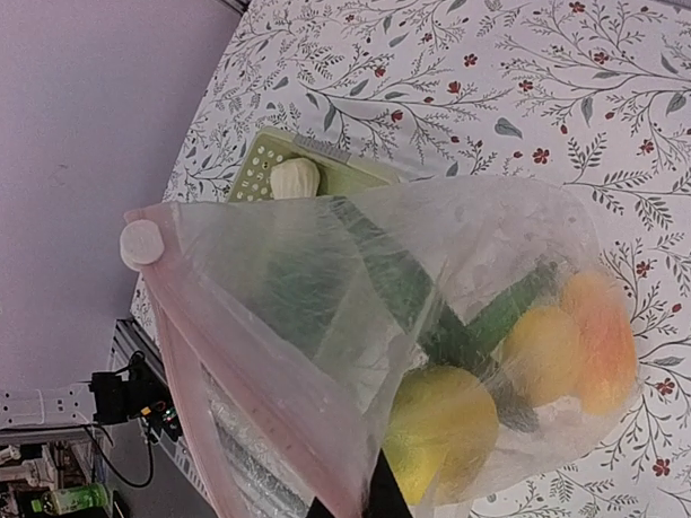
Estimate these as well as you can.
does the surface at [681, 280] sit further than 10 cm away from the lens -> yes
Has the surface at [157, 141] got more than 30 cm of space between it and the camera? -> yes
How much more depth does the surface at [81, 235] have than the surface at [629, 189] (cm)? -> 34.6 cm
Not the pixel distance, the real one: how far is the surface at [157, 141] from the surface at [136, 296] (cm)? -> 31.3 cm
